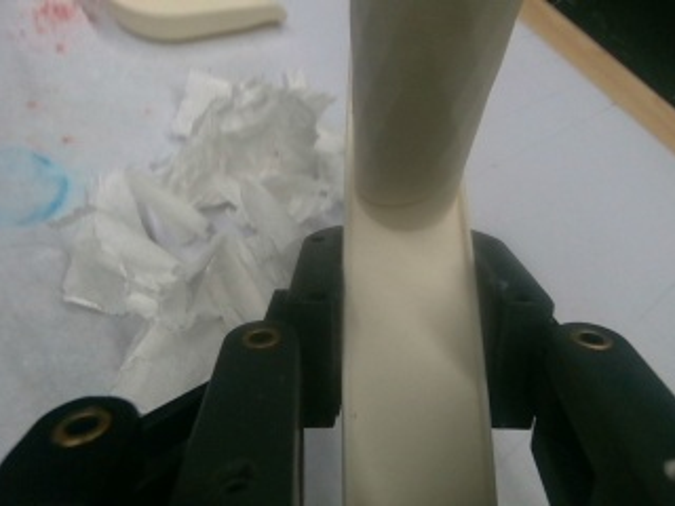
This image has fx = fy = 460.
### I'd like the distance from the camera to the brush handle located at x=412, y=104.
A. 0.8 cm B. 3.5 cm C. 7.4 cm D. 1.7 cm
C.

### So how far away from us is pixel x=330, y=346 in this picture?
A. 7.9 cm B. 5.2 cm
A.

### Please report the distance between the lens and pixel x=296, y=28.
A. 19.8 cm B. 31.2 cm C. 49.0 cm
B.

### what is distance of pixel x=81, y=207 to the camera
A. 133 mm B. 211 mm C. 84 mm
B.

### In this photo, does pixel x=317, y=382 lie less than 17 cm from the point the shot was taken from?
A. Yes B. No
A.

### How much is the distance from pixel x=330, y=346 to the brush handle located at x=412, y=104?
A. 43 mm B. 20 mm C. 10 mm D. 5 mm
A.

